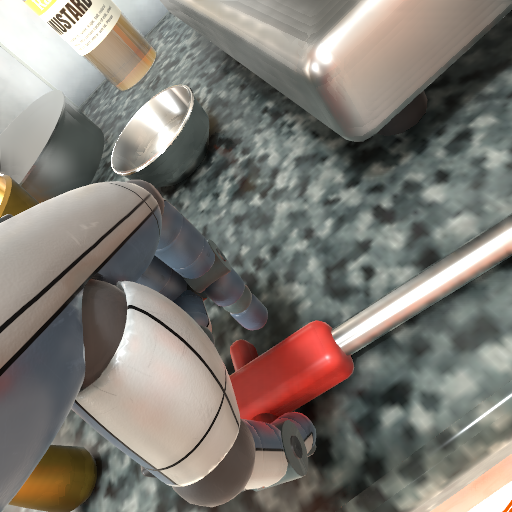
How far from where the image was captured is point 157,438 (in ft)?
0.275

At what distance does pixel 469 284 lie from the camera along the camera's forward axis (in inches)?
6.57

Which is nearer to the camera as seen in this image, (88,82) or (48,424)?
(48,424)

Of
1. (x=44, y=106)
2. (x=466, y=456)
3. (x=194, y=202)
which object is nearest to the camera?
(x=466, y=456)

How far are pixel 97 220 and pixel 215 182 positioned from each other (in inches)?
8.58

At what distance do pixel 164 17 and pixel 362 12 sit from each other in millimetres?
507

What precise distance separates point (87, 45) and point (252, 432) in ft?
1.580

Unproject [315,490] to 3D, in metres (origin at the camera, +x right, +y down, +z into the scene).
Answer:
(0.023, 0.092, 0.163)

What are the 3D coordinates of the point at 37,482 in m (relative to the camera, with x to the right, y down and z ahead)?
(-0.108, 0.112, 0.206)

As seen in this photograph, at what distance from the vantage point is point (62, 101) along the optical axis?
44.1 centimetres

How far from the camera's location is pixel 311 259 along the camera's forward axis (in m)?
0.220

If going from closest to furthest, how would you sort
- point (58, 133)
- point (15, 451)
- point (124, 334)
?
point (15, 451) < point (124, 334) < point (58, 133)

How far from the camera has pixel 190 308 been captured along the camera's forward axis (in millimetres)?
157

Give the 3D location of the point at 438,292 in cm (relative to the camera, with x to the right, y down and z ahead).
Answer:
(6.9, 1.4, 15.8)

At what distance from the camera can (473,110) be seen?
205 millimetres

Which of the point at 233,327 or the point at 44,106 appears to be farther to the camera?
the point at 44,106

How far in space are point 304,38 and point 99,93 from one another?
49.5 cm

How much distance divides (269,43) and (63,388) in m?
0.171

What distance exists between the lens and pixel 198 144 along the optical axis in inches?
12.28

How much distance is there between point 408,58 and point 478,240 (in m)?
0.078

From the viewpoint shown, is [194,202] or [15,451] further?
[194,202]

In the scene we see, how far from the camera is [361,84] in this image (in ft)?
0.545

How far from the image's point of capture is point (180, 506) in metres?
0.194
